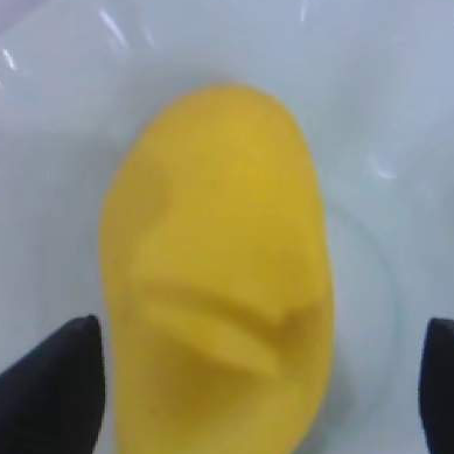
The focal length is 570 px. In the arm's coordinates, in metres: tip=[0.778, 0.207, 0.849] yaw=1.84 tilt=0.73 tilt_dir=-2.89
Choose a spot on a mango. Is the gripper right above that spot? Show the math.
Mango: pixel (215, 262)
Spot straight below the gripper: (259, 377)
Gap right in the picture ≈ -0.011 m
Gap up in the picture ≈ 0.026 m
Picture right, in the arm's axes = (cos(yaw), sin(yaw)) = (cos(1.84), sin(1.84)) = (-0.266, 0.964)
Picture up, in the arm's axes = (-sin(yaw), cos(yaw)) = (-0.964, -0.266)
Move = gap right × picture right + gap up × picture up = -0.011 × (-0.266, 0.964) + 0.026 × (-0.964, -0.266) = (-0.022, -0.018) m
Goal = tip + move = (0.778, 0.207) + (-0.022, -0.018) = (0.756, 0.189) m
Length of the move = √((-0.022)² + (-0.018)²) = 0.028 m
Lined up (within 0.02 m)? 0.028 ≥ 0.02, so no
